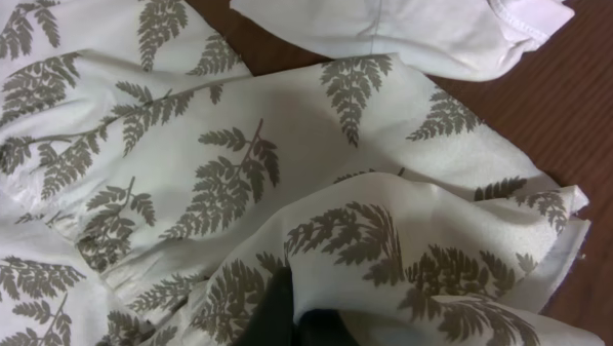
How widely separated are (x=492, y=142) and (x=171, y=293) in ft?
0.687

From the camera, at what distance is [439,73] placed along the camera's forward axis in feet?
0.663

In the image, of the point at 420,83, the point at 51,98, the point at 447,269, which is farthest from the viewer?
the point at 51,98

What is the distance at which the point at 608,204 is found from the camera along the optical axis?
17.7 centimetres

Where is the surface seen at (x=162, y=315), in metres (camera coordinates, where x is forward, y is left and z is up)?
(0.202, 0.089, -0.088)

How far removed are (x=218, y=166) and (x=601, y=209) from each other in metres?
0.213

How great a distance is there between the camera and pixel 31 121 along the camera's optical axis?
0.237 m

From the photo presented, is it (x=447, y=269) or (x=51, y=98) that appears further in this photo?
(x=51, y=98)

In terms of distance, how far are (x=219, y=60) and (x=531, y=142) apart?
202mm

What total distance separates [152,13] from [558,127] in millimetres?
284

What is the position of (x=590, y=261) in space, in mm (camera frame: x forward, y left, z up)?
(174, -145, -45)

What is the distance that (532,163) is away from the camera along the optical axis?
0.187 m

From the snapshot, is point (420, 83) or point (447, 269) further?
point (420, 83)

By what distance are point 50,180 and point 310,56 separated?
199 millimetres

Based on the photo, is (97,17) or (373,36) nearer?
(373,36)

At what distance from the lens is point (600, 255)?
174 mm

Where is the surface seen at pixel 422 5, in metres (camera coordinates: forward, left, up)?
(0.206, -0.072, 0.104)

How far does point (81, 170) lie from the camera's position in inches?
8.69

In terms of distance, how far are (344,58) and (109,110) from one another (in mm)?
169

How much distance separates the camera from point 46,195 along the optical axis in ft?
0.732

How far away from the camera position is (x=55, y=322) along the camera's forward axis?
216 millimetres

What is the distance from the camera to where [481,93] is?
19.9 centimetres

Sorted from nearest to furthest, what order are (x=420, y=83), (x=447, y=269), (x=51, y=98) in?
(x=447, y=269) → (x=420, y=83) → (x=51, y=98)
